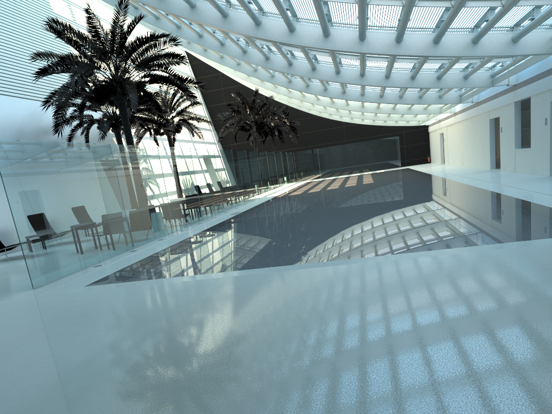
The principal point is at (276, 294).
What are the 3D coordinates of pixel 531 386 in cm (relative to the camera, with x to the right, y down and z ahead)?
(156, 56, 287)

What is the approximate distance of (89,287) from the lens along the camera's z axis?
325 inches

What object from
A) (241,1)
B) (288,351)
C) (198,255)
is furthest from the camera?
(241,1)

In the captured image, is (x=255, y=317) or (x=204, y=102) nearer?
(x=255, y=317)

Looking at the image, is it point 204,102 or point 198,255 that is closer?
point 198,255

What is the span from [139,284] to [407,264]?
427 cm

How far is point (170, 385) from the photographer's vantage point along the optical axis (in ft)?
11.9

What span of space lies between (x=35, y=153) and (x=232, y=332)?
6.70m

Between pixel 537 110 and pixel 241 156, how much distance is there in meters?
13.5

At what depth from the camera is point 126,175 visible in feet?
40.2

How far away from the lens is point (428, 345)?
12.1ft

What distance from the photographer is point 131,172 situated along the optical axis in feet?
41.2

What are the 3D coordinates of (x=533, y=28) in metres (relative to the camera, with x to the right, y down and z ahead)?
(5.83, -6.02, 10.62)

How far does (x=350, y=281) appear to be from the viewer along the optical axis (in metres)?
5.92

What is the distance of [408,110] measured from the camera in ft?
96.2

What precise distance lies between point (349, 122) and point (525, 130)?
940 inches

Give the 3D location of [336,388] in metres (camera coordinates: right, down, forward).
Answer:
(0.41, 0.64, 3.20)

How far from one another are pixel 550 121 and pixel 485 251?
439 inches

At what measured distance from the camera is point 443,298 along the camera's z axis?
15.5ft

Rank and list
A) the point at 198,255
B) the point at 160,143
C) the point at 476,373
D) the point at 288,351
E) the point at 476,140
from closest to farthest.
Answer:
the point at 476,373
the point at 288,351
the point at 198,255
the point at 476,140
the point at 160,143

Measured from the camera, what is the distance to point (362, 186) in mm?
24210

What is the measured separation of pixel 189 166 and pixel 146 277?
9403 mm

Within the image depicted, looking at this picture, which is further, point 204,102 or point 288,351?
point 204,102
